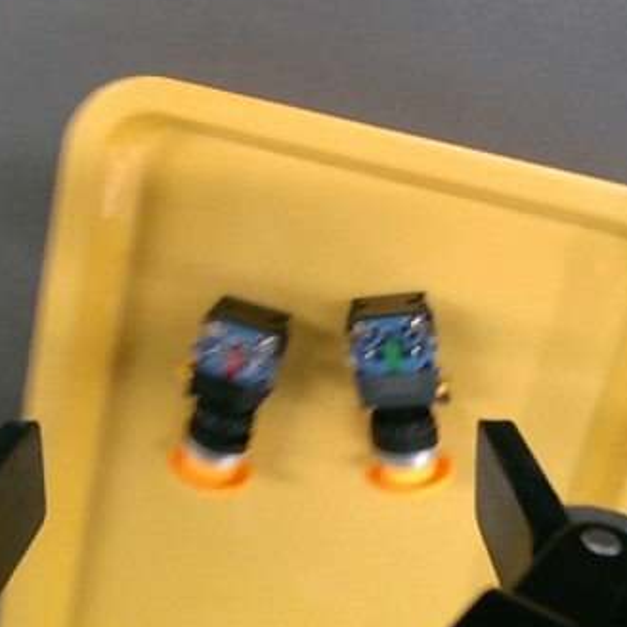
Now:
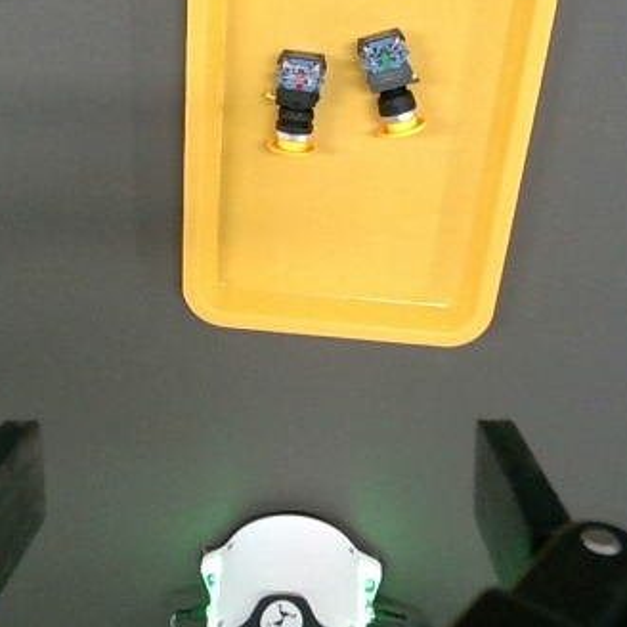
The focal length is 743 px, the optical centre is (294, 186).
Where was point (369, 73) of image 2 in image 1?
[360, 372]
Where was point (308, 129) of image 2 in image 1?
[242, 444]
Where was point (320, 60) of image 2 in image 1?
[277, 329]
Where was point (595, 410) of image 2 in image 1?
out of view
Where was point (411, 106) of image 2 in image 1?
[430, 440]
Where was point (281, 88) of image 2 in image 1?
[200, 371]
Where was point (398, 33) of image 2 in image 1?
[423, 307]
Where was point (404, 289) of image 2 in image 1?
out of view
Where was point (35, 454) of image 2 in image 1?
on the gripper
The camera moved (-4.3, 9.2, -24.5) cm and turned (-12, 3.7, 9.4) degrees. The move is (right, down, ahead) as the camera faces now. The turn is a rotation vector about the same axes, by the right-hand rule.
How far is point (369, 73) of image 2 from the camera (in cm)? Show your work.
In image 1: (360, 372)
Lens distortion: small
Corrected for the turn = (360, 372) rotated by (12, -3.7, -9.4) degrees = (327, 204)
Shift in y = 204 - 73 = 131 px
Pixels from centre = 204 - 186 = 18 px
Depth = (focal length · move down - pixels from centre · move ahead) / shift = (743 · 9.2 - 18 · (-24.5)) / 131 = (6835.6 - (-441)) / 131 = 7276.6 / 131 = 55.5 cm
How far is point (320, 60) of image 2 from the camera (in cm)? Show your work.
In image 1: (277, 329)
Lens distortion: small
Corrected for the turn = (277, 329) rotated by (12, -3.7, -9.4) degrees = (240, 177)
Shift in y = 177 - 60 = 117 px
Pixels from centre = 177 - 186 = -9 px
Depth = (focal length · move down - pixels from centre · move ahead) / shift = (743 · 9.2 - (-9) · (-24.5)) / 117 = (6835.6 - 220.5) / 117 = 6615.1 / 117 = 56.5 cm
